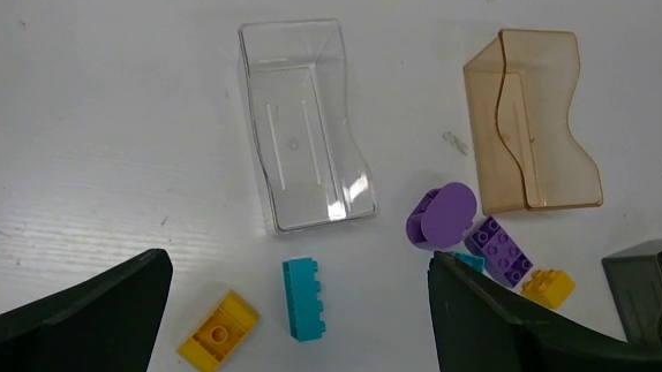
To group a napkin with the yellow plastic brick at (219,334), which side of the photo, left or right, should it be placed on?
left
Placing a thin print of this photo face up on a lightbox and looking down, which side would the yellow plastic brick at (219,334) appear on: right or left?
left
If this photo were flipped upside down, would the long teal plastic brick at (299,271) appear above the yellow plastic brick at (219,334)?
no
